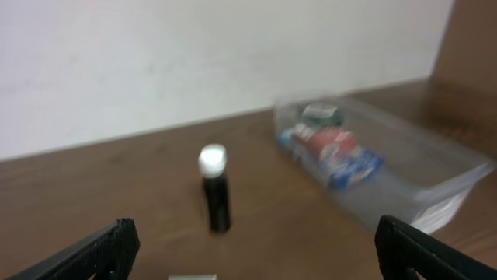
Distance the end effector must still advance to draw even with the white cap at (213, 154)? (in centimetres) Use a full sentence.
Measured along the approach axis, the fingertips are short of the white cap at (213, 154) by 19.4 cm.
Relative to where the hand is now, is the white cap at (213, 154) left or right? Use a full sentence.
Relative to the gripper, the white cap at (213, 154) is on the left.
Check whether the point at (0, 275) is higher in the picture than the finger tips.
No.
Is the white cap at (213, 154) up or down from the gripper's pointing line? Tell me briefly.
Move the gripper down.
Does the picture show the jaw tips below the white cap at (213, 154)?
Yes.
